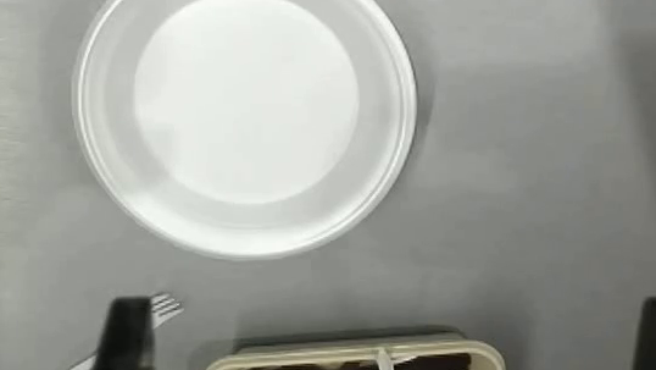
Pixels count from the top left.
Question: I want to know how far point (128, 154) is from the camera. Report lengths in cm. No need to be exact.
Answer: 62 centimetres.

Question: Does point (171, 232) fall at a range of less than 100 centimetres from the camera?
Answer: Yep.

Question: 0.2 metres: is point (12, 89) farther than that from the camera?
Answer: Yep.

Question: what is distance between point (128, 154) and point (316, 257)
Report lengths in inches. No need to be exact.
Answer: 6 inches.

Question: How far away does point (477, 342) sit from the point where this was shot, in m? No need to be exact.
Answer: 0.65 metres.

